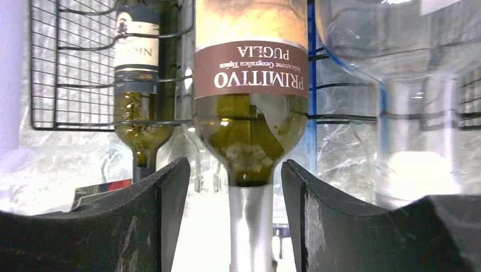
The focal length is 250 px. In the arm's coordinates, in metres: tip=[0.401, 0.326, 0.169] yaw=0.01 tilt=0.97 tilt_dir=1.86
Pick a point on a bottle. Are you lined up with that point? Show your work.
Bottle: pixel (251, 64)
Going straight down, the gripper lands at: (235, 165)
Error right in the image ≈ 0.019 m
Error up in the image ≈ 0.054 m
Image right, in the arm's axes = (cos(yaw), sin(yaw)) = (cos(0.01), sin(0.01)) = (1.000, 0.010)
Image up, in the arm's axes = (-sin(yaw), cos(yaw)) = (-0.010, 1.000)
Move = error right * image right + error up * image up = 0.019 * (1.000, 0.010) + 0.054 * (-0.010, 1.000) = (0.018, 0.054) m
Target = tip + move = (0.401, 0.326) + (0.018, 0.054) = (0.419, 0.380) m
Distance to move = sqrt(0.018^2 + 0.054^2) = 0.057 m
Lined up (within 0.02 m)? 0.057 >= 0.02, so no
